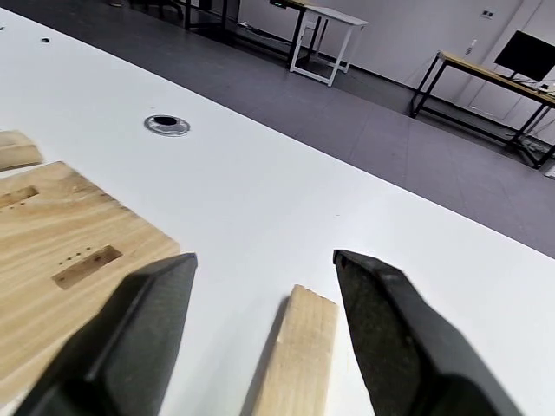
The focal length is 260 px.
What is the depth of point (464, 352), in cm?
5.3
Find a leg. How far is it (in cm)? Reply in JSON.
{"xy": [300, 347], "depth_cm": 15.4}
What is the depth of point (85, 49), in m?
0.455
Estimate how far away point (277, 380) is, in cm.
14.0
